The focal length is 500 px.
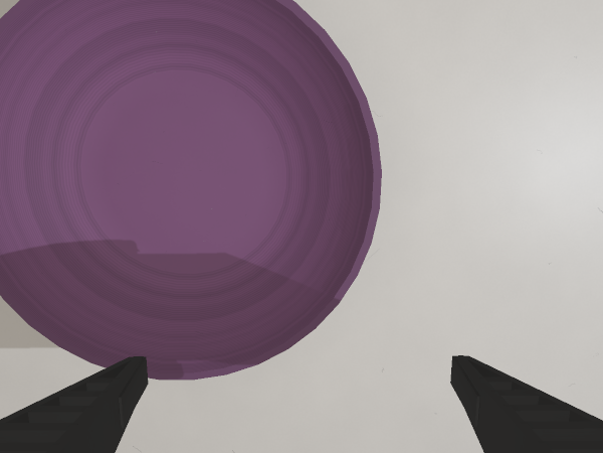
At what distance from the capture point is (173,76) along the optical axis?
196 millimetres

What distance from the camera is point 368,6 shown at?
7.71 inches

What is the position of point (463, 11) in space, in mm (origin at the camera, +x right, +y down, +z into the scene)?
(64, -85, 197)

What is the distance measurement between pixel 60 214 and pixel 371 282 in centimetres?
13.3

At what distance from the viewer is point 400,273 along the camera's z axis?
8.71 inches

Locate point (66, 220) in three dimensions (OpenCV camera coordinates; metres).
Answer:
(-0.095, -0.002, 0.203)

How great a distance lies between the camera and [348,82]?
0.172 metres

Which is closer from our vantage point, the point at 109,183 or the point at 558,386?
the point at 109,183

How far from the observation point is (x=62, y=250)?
7.94 inches

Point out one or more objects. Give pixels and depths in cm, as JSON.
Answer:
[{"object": "bowl", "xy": [172, 172], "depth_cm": 20.5}]

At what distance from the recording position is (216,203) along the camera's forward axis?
0.208 metres

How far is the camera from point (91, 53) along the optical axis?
0.609 ft

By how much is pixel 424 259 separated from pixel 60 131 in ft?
0.520

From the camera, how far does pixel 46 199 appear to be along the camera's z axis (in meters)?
0.198

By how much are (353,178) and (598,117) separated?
0.109m

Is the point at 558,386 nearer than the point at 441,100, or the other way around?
the point at 441,100

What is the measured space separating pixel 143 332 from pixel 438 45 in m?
0.165
